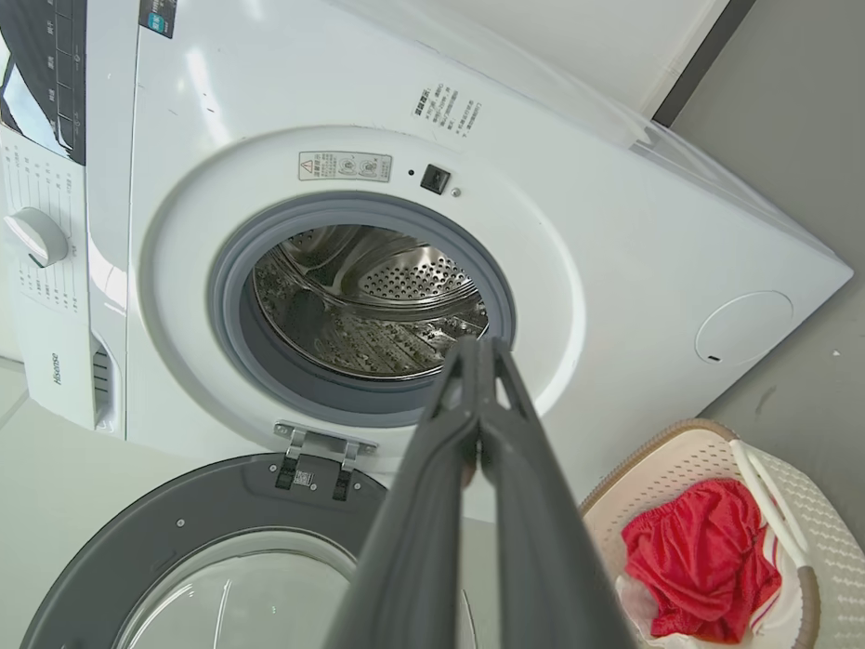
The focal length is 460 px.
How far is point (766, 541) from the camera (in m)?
0.483
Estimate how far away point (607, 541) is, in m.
0.605
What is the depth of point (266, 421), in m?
0.637
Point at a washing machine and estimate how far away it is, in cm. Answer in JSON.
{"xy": [323, 191], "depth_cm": 42.8}
